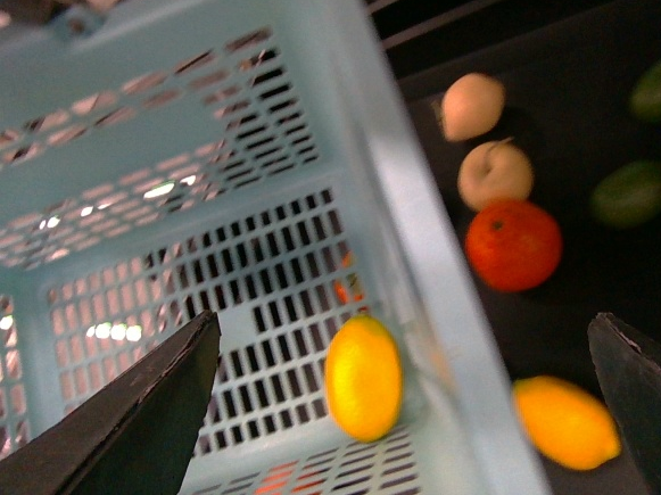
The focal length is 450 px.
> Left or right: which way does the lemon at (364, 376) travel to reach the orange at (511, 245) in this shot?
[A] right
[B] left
A
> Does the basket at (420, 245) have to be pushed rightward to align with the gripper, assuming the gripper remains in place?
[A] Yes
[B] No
B
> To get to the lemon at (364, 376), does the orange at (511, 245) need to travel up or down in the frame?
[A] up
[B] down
B
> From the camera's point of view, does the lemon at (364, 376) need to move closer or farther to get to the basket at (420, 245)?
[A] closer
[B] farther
A
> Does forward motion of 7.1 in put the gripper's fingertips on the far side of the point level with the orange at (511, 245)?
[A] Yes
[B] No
B
